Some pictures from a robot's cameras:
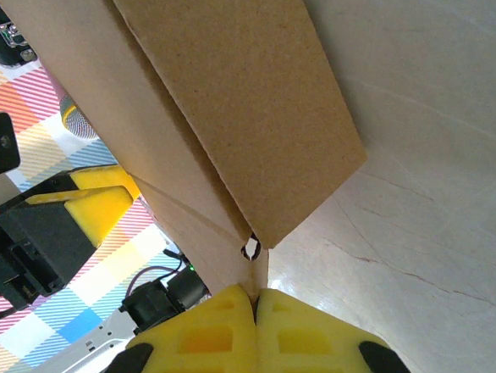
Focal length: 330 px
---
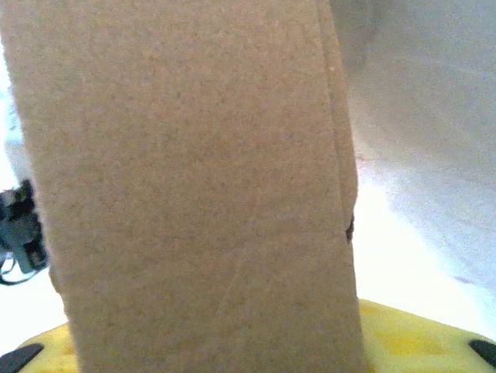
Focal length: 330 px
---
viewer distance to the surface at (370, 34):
8.3 cm
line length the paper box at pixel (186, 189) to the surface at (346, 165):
2.8 cm
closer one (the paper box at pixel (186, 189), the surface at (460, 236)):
The paper box at pixel (186, 189)
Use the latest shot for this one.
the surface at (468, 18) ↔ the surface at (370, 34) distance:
2.6 cm
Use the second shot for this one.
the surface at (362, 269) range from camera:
20.6 cm
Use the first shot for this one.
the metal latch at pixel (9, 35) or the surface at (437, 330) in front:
The surface at (437, 330)
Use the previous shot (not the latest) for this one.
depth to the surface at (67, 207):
20.3 cm
